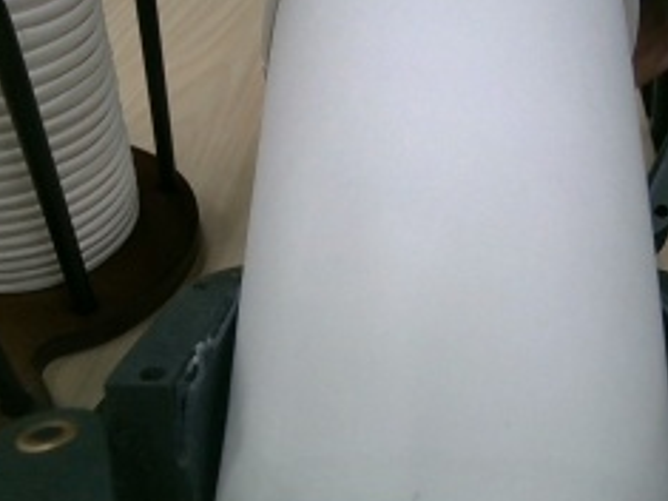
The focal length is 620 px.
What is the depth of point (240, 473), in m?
0.067
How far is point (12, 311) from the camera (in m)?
0.194
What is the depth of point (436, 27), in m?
0.072
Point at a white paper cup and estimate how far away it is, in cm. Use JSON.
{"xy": [450, 442], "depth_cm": 5.7}
